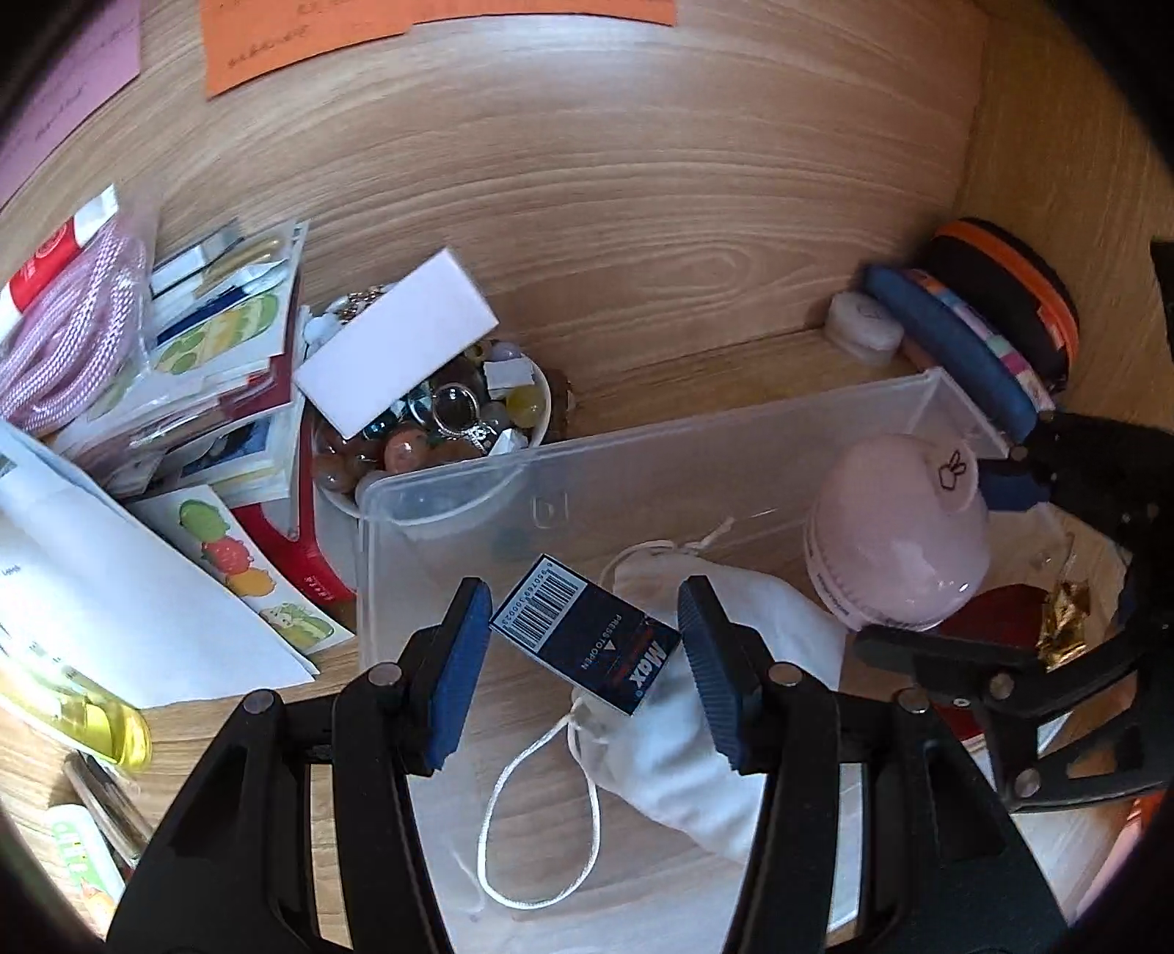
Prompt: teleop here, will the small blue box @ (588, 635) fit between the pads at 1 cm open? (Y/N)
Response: N

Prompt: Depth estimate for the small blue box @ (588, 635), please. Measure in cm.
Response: ~11.2 cm

